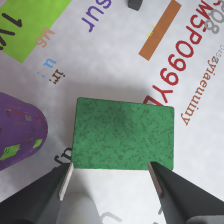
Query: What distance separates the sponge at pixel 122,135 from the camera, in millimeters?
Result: 145 millimeters.
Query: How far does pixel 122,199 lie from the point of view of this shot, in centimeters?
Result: 17.7 centimeters.
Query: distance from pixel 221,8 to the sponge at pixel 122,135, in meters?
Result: 0.272 meters.
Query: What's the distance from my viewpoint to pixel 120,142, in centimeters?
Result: 14.4 centimeters.
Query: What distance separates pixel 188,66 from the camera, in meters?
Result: 0.213 meters.
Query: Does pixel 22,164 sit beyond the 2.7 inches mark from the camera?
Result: Yes.
